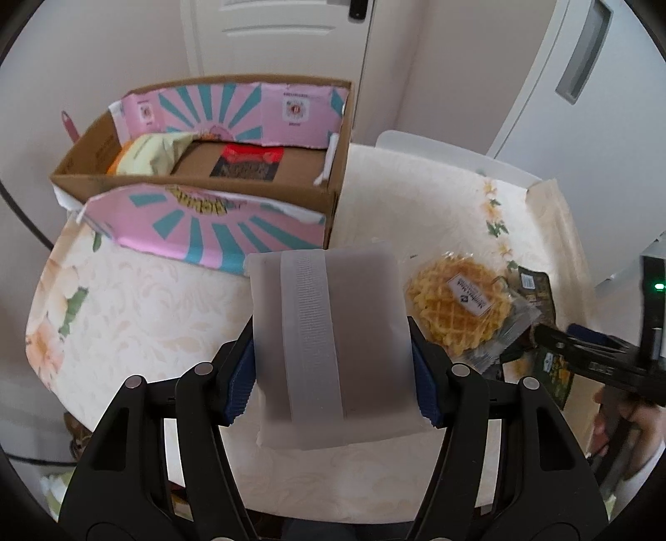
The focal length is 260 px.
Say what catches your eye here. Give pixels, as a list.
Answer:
- clear wrapper [458,308]

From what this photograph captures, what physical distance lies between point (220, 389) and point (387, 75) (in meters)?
1.172

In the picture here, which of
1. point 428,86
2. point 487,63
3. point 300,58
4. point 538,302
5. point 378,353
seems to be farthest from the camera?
point 300,58

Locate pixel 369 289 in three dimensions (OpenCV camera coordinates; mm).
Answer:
(16, 13, 107)

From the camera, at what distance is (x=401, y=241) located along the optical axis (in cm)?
25.1

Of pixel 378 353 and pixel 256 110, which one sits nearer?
pixel 378 353

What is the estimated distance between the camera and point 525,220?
29.2cm

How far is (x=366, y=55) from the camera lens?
800 mm

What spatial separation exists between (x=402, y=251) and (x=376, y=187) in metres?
0.083

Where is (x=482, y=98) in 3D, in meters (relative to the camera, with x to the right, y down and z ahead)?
(0.276, -0.290, 0.343)

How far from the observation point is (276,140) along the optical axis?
27.4 centimetres

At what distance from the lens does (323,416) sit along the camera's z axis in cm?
8.6

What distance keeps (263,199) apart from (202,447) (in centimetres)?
12.3

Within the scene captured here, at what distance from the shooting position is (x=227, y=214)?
0.151 m

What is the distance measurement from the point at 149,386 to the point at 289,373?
0.056 m

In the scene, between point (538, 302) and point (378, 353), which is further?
point (538, 302)

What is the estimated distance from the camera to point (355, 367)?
0.093m

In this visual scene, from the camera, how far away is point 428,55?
615mm
